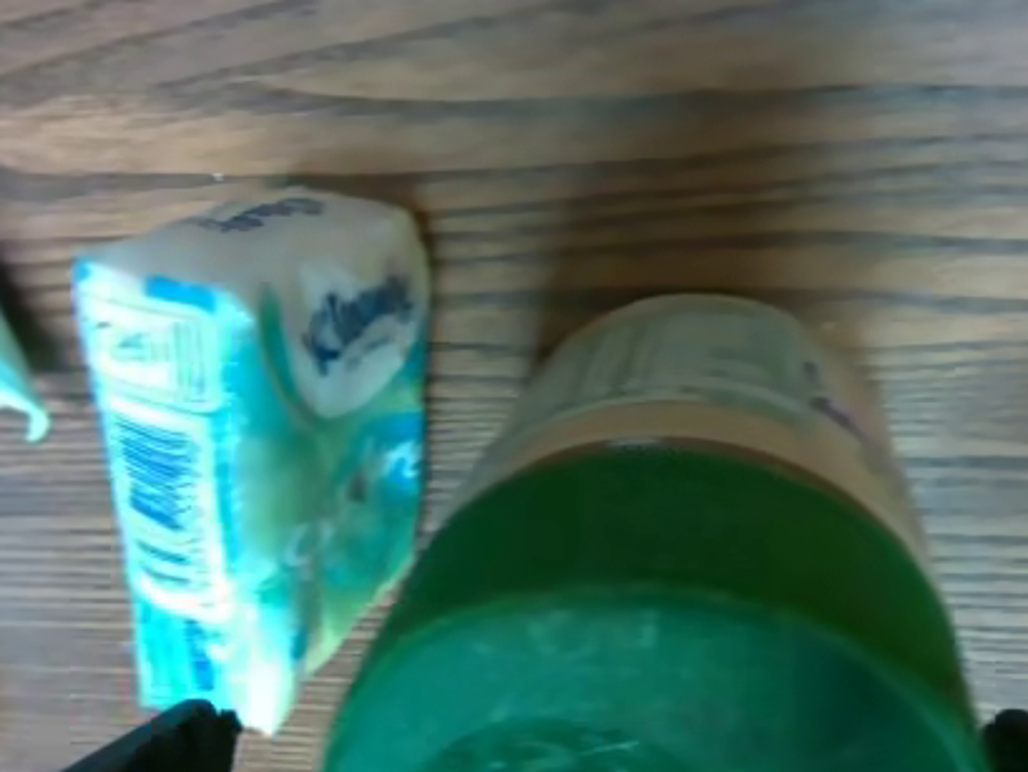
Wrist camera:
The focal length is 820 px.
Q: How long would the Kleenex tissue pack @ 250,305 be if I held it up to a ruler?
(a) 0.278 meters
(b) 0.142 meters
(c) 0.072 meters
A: c
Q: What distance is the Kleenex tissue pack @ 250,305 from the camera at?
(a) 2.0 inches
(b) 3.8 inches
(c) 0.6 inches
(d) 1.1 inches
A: b
